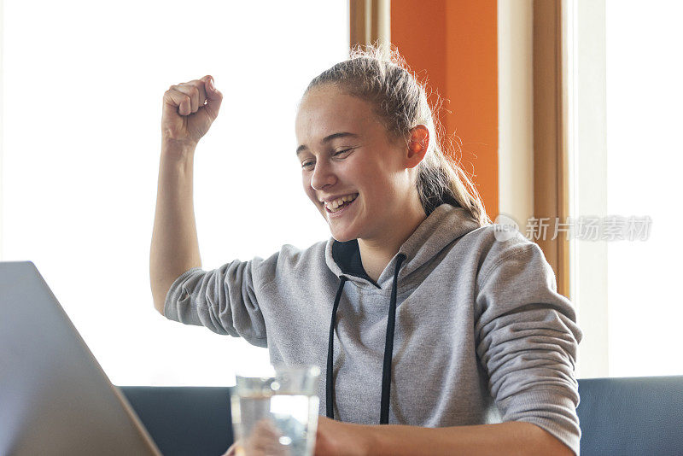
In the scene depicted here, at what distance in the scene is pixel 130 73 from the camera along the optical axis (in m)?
2.50

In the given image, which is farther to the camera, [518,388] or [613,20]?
[613,20]

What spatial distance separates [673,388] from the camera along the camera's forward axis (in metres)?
1.12

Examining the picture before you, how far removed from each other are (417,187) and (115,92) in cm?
150

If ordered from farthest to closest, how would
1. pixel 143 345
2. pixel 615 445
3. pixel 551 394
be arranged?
pixel 143 345 → pixel 615 445 → pixel 551 394

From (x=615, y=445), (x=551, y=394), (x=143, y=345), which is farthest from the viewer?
(x=143, y=345)

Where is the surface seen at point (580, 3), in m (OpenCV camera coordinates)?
(0.87, -0.81, 2.59)

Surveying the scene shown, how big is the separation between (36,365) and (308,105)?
2.61 feet

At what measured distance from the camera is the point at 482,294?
3.68 feet

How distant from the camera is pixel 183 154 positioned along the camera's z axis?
1511mm

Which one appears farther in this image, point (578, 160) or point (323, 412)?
point (578, 160)

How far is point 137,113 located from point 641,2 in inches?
72.9

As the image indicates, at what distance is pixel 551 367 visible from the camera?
98cm

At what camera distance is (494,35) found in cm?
255

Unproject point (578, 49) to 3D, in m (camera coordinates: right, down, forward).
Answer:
(0.86, -0.64, 2.58)

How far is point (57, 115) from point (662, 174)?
216 cm

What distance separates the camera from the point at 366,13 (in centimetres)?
251

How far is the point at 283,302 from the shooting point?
139 cm

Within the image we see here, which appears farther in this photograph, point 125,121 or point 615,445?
point 125,121

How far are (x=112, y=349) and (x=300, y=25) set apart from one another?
4.29ft

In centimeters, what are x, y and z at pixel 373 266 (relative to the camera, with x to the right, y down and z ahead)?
(6, 7, 136)

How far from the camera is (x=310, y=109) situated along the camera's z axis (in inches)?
51.1

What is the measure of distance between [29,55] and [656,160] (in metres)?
2.27
